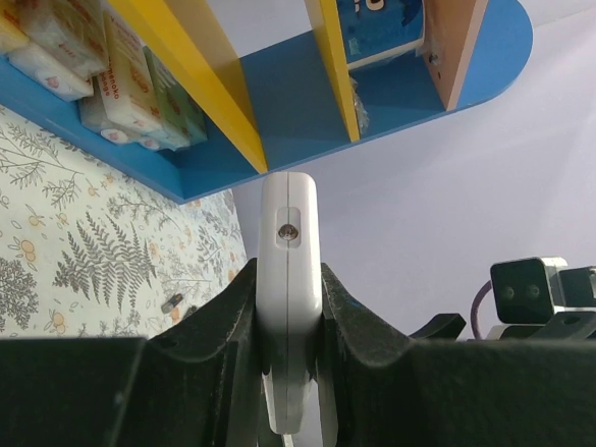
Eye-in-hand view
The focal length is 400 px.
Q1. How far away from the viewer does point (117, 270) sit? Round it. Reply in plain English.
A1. About 0.39 metres from the camera.

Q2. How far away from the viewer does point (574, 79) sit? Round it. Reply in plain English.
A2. About 0.82 metres from the camera.

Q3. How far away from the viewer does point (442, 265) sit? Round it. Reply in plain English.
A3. About 0.80 metres from the camera.

